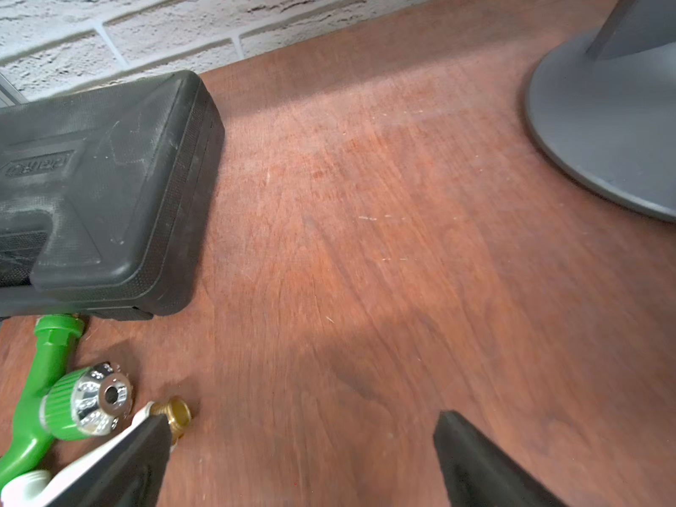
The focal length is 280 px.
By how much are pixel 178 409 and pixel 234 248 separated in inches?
4.09

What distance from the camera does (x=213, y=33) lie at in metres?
0.33

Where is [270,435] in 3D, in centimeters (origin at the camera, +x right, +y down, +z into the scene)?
(-3.7, 9.2, 14.9)

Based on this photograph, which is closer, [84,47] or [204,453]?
[204,453]

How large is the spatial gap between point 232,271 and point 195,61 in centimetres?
30.6

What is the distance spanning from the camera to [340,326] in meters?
0.17

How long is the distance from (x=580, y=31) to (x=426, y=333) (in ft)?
1.02

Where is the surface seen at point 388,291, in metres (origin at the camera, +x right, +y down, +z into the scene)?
(0.031, 0.022, 0.182)

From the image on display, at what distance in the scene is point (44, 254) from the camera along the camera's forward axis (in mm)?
146

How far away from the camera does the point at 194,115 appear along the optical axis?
0.21m

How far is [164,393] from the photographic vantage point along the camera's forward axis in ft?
0.53

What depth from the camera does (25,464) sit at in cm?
13.7

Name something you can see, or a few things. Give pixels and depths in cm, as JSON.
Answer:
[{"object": "black plastic case", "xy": [59, 183], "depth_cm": 17.2}, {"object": "green hose fitting", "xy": [50, 395], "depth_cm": 13.7}]

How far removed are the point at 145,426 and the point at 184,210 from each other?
14.0 cm

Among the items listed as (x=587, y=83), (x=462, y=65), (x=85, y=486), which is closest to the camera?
(x=85, y=486)

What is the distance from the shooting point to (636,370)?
0.15m

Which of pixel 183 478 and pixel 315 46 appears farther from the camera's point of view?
pixel 315 46

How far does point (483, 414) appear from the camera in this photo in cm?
14.8
